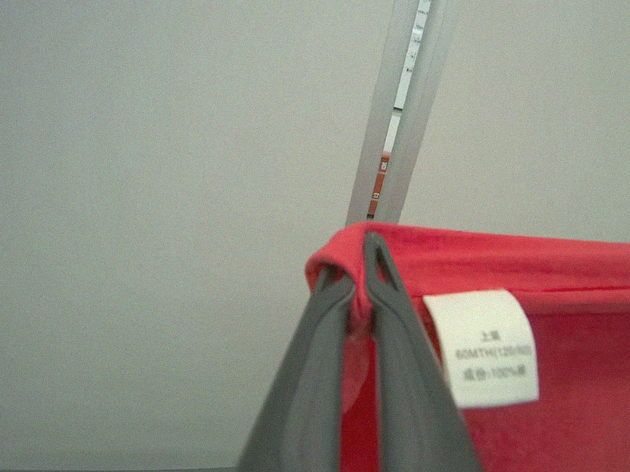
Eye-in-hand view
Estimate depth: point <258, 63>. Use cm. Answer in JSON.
{"value_cm": 36.9}
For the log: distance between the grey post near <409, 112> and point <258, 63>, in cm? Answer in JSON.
{"value_cm": 19.3}
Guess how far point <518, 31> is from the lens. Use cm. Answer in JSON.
{"value_cm": 36.0}
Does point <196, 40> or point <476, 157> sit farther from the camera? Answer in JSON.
{"value": "point <476, 157>"}
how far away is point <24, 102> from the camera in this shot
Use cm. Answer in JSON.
{"value_cm": 38.4}
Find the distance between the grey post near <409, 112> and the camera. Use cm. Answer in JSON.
{"value_cm": 39.4}
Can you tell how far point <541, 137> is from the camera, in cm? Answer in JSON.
{"value_cm": 41.8}
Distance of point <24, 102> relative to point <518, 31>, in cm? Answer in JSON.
{"value_cm": 60.1}
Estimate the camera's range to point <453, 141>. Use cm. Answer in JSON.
{"value_cm": 41.6}
